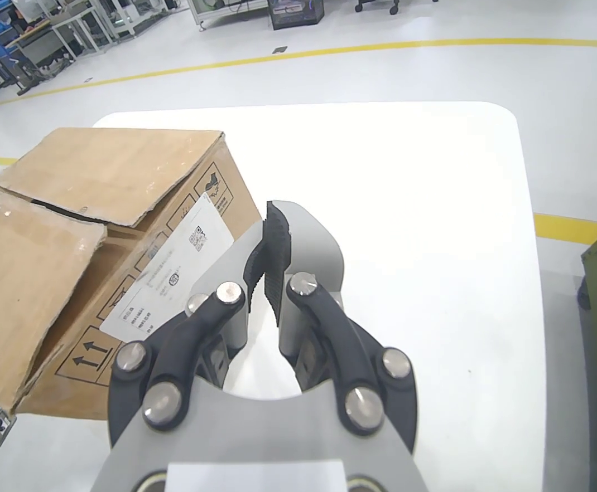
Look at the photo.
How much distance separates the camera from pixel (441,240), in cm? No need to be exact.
It's about 31 cm away.
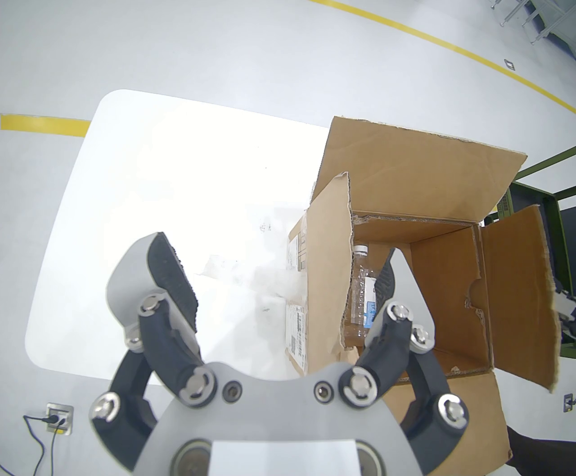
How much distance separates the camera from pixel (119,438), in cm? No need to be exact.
It's about 6 cm away.
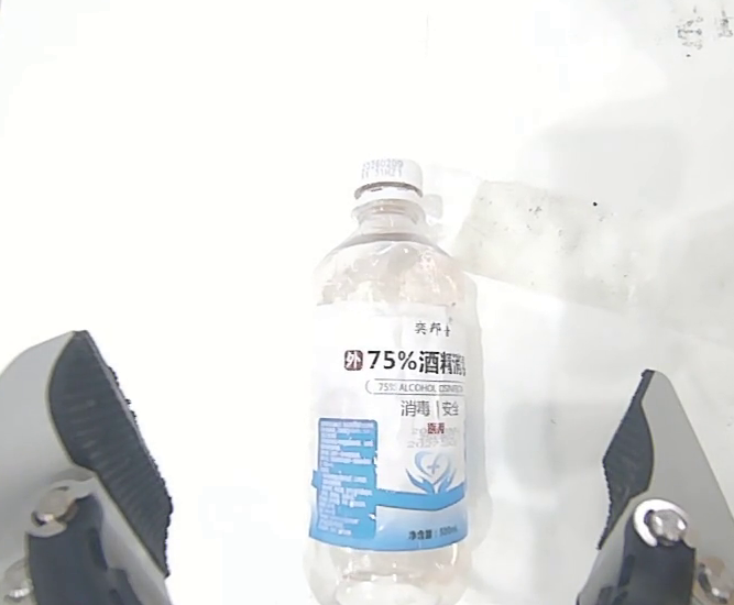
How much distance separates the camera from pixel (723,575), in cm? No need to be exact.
It's about 8 cm away.
